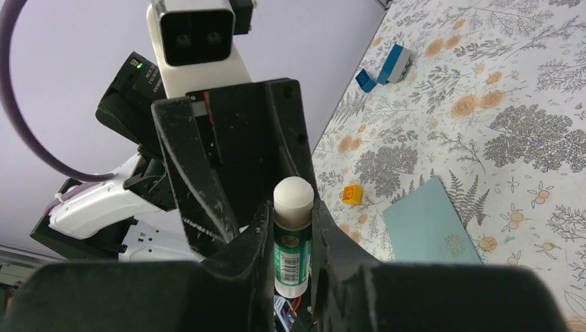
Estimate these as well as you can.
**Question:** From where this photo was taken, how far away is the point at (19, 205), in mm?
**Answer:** around 658 millimeters

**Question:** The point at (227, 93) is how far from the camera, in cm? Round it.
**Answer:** around 19 centimeters

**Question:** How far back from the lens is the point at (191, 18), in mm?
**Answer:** around 163 millimeters

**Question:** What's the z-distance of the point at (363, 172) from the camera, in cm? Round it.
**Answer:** around 60 centimeters

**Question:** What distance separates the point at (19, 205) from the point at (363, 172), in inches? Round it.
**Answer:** around 30 inches

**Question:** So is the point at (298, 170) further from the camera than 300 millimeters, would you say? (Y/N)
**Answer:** N

